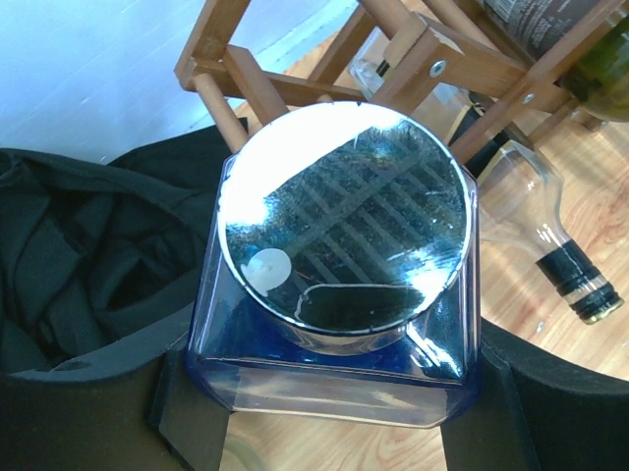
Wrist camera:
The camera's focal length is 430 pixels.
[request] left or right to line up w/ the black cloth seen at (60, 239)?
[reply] Left.
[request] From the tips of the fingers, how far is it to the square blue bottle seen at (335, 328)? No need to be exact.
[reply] Around 8 cm.
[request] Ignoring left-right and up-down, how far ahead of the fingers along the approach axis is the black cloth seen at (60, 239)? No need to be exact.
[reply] Around 10 cm.
